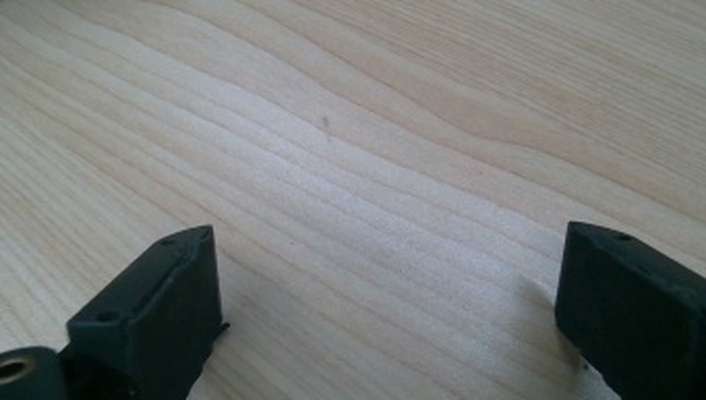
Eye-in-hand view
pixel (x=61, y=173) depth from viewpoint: 12.4 cm
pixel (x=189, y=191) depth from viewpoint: 12.2 cm
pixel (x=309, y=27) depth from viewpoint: 15.4 cm
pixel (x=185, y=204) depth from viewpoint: 12.0 cm
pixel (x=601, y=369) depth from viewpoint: 7.6 cm
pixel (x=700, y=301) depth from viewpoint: 6.0 cm
